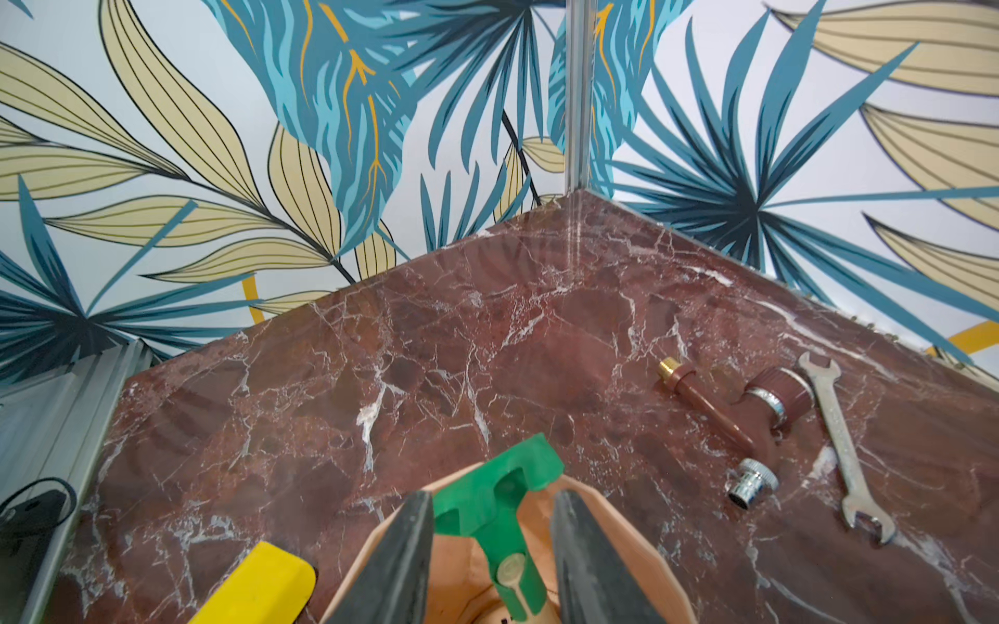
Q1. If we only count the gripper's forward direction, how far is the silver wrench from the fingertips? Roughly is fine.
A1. About 96 millimeters

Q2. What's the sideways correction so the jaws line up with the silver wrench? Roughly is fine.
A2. 246 millimeters to the right

